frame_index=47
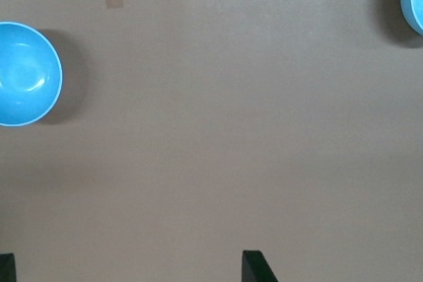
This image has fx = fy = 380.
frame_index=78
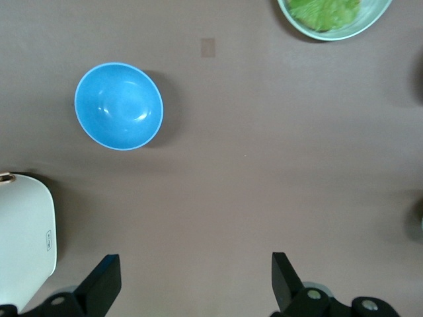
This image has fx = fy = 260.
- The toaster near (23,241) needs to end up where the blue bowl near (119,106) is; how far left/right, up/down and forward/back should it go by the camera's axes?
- 5.5 inches right / 8.7 inches up / 1.3 inches forward
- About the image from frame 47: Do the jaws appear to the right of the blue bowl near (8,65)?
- yep
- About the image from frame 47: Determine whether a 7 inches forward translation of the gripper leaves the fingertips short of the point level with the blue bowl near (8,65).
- yep
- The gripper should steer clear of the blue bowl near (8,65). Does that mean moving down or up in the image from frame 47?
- down
